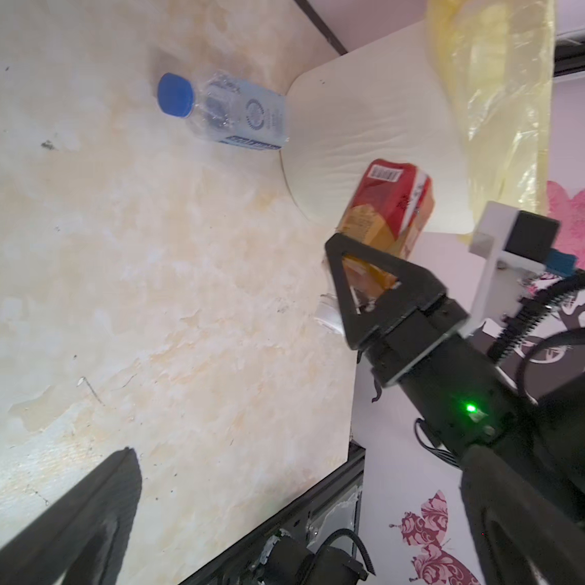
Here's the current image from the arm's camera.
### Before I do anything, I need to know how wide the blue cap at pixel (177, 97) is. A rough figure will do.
0.03 m

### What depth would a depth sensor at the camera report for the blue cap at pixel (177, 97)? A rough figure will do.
0.31 m

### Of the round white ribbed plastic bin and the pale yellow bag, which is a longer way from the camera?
the round white ribbed plastic bin

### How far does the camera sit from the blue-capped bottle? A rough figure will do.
0.34 m

